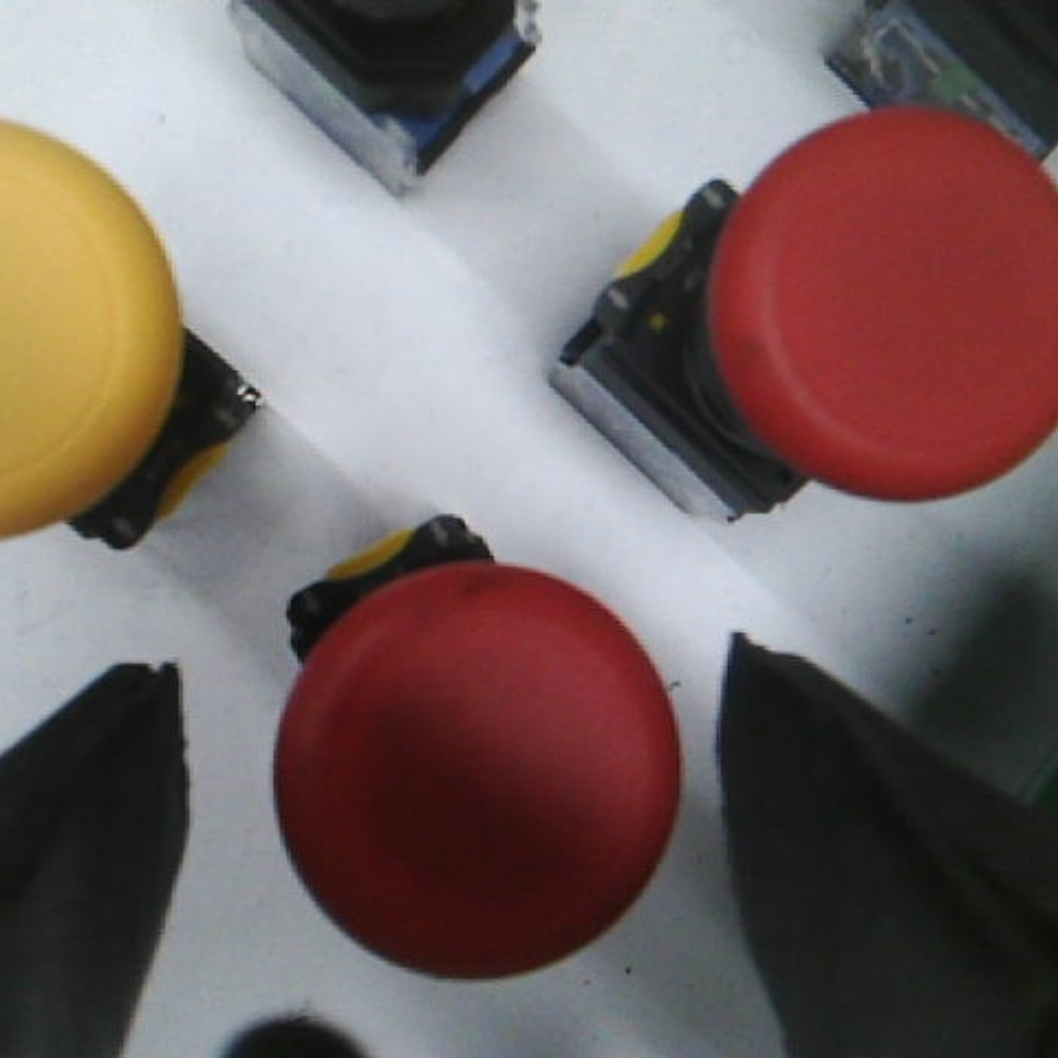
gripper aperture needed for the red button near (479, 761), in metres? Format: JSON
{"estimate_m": 0.037}
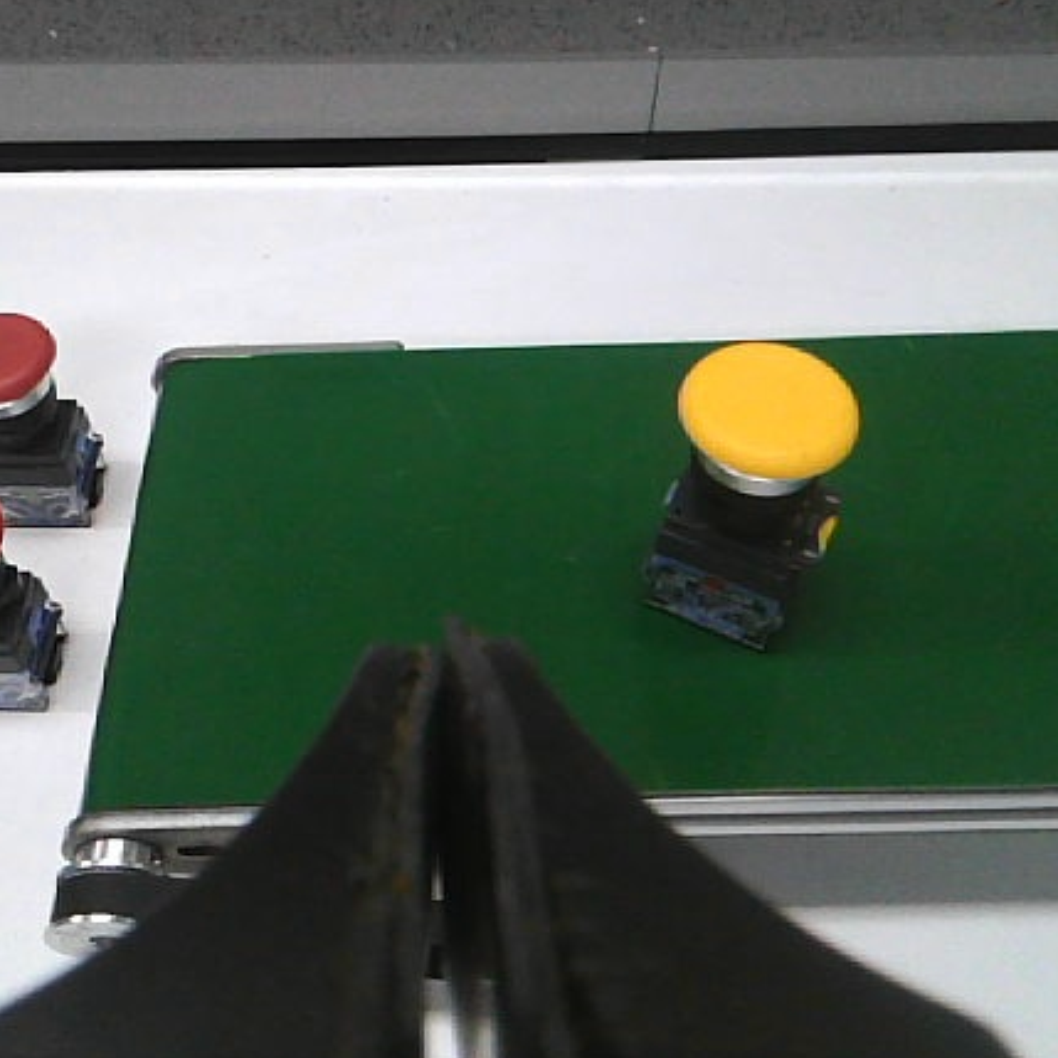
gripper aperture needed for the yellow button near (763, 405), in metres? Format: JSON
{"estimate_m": 0.039}
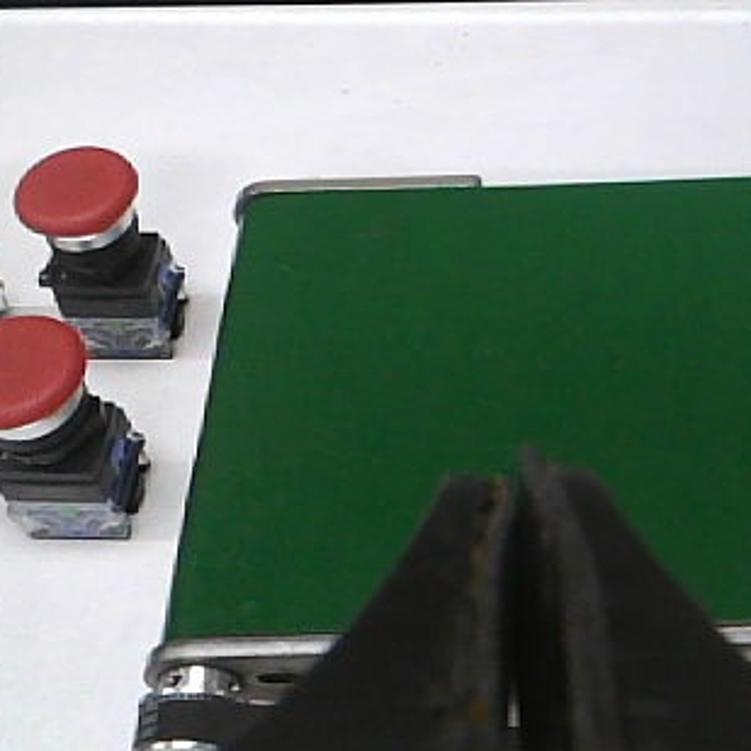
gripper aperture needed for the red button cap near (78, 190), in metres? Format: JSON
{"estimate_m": 0.038}
